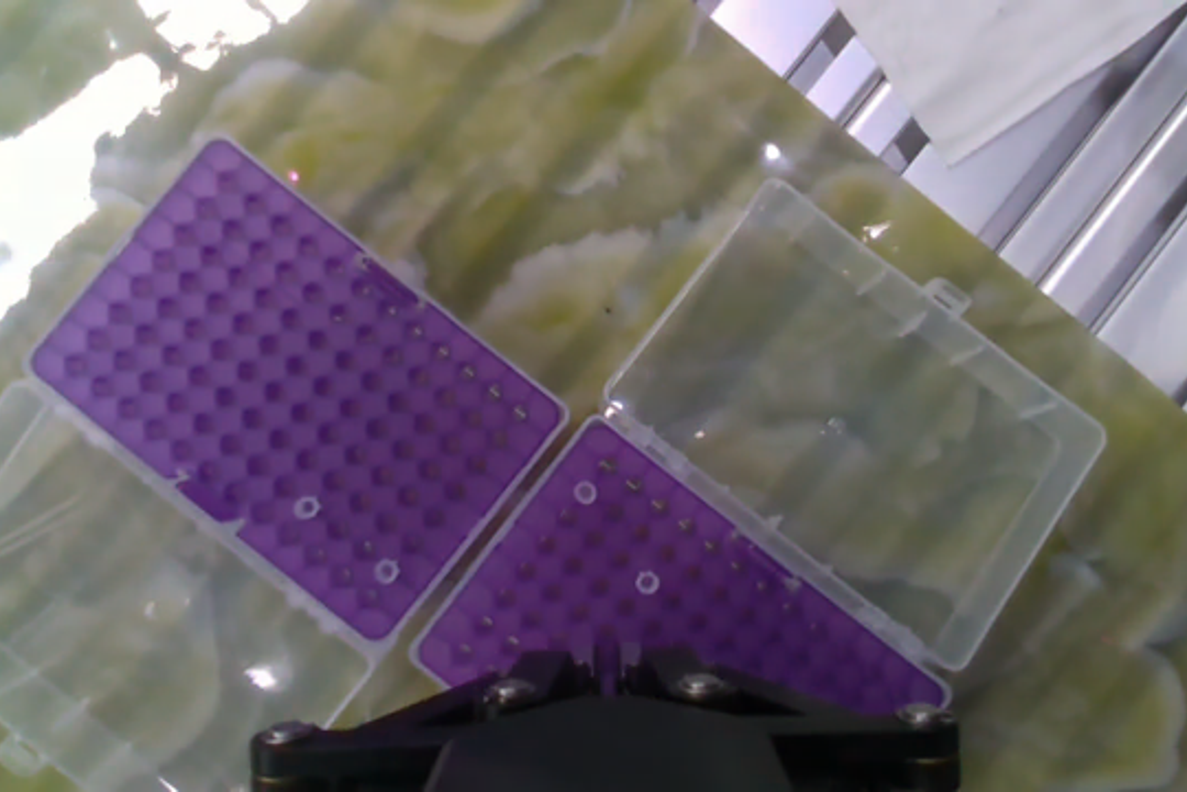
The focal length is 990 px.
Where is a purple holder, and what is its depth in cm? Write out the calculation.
Position in the image: (273, 372)
Edges: (122, 253), (474, 531)
Apparent size = sqrt((474 - 122)^2 + (531 - 253)^2) = 449 px
True size: about 12.0 cm
Distance from the camera = focal length * true size / apparent size = 990 * 12.0 / 449 = 26.5 cm
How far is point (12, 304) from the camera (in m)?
0.308
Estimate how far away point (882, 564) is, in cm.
31.2
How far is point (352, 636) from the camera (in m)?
0.266
